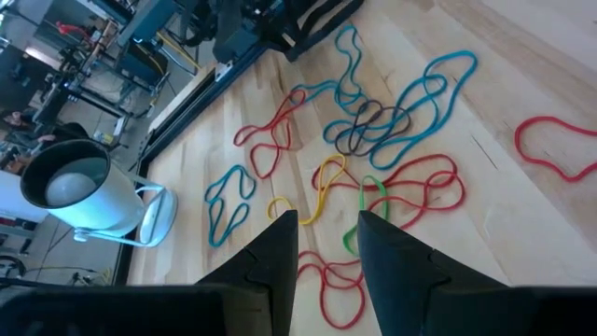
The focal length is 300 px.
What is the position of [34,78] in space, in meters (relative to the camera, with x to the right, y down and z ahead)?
(-2.922, -1.003, 3.270)

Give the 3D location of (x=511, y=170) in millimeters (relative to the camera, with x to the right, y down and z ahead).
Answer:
(149, 0, 212)

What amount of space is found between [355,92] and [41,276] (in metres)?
4.40

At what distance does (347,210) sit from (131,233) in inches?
18.80

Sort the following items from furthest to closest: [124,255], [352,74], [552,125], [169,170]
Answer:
[169,170] > [124,255] > [352,74] > [552,125]

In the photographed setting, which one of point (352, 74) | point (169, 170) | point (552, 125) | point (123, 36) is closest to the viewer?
point (552, 125)

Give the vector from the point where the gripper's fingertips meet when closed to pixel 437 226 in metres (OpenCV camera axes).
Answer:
(0.094, 0.023, 0.119)

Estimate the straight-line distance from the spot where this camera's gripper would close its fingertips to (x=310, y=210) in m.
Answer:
0.21

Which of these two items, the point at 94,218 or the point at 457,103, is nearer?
the point at 457,103

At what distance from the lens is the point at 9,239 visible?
3782 mm

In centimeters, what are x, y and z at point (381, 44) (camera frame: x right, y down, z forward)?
(9.5, -15.0, 35.8)

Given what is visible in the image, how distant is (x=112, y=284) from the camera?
522 mm

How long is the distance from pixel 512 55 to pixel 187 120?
22.84 inches

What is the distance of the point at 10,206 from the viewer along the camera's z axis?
3.87 m

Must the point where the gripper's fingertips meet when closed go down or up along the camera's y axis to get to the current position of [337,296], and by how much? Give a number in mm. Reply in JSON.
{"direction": "down", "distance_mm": 88}

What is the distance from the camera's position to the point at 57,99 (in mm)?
3311

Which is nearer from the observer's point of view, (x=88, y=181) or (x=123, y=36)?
(x=88, y=181)

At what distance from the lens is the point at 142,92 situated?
4109mm

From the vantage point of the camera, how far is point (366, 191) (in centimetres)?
28.4

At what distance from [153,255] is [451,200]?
1.549ft

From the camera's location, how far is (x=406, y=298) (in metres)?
0.07

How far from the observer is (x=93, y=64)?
3.55 m

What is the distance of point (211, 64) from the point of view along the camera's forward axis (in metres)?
0.68

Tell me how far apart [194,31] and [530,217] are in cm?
51.2

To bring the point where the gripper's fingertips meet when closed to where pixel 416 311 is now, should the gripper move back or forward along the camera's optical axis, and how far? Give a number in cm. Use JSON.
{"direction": "back", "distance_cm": 4.6}

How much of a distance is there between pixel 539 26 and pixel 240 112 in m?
0.41
